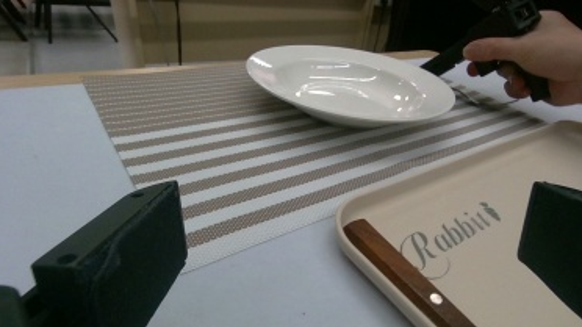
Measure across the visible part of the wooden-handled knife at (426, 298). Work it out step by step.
Actual size ≈ 1.3 cm
Opposite edges: (418, 307), (436, 289)
Size in pixels = √((436 - 418)² + (307 - 289)²) = 25 px
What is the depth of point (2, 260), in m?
0.160
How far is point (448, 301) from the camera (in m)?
0.158
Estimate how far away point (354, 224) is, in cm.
19.3
